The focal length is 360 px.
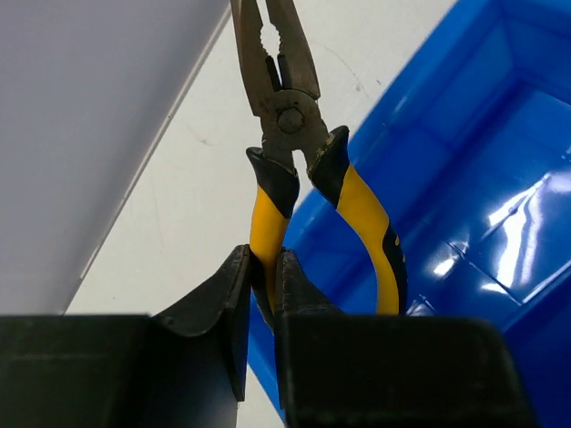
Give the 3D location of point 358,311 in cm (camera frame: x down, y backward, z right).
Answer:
(6.2, -22.7, 4.6)

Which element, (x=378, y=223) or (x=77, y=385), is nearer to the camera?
(x=77, y=385)

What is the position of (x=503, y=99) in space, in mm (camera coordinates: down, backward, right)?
(-60, -188, 114)

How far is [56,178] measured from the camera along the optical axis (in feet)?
1.32

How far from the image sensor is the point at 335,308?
8.3cm

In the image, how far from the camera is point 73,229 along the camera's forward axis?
0.46 metres

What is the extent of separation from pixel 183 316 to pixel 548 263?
176mm

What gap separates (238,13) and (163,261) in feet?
1.02

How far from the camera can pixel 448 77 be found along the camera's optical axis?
0.507 feet

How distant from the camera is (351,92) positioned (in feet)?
0.83

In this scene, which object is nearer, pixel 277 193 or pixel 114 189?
pixel 277 193

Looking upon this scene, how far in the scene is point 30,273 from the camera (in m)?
0.47

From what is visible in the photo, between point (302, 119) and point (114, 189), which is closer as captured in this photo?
point (302, 119)

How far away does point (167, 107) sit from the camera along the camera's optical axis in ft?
1.37

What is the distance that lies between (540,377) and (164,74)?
0.41 m

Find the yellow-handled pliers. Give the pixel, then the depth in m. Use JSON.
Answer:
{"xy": [286, 112], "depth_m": 0.106}

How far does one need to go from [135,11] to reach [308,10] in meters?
0.17

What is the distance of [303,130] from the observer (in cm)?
10.9
